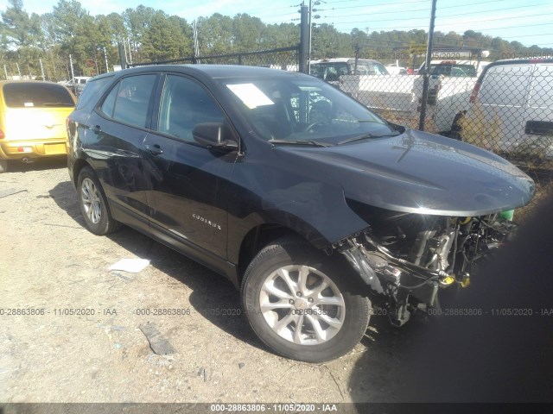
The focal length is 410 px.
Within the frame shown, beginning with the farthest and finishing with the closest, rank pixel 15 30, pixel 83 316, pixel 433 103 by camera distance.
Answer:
pixel 15 30 > pixel 433 103 > pixel 83 316

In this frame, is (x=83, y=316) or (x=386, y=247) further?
(x=83, y=316)

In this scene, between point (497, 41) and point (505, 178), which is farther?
point (497, 41)

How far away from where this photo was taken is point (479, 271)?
252cm

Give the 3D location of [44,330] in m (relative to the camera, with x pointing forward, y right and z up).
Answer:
(2.91, -1.64, -0.88)

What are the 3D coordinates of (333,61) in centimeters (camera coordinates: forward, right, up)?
(1304, 182, 461)

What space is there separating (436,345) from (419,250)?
0.76 m

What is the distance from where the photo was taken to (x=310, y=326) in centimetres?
253

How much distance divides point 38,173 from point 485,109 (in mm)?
7702

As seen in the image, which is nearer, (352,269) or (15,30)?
(352,269)

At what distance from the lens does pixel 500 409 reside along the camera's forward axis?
1917 millimetres

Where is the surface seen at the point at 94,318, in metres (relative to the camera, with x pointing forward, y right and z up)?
(3.06, -1.35, -0.83)

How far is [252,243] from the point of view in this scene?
2756 millimetres

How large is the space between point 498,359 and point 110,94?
4.02 metres

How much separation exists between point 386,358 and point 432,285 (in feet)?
2.30

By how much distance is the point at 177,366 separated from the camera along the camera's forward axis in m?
2.55

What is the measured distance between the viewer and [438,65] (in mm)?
12195

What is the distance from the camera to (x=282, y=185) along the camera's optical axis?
2.44m

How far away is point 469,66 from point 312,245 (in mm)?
12878

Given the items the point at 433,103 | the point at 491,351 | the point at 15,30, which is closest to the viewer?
the point at 491,351

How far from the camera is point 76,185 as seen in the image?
188 inches

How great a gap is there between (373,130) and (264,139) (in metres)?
1.06

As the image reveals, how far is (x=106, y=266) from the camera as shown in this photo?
387cm
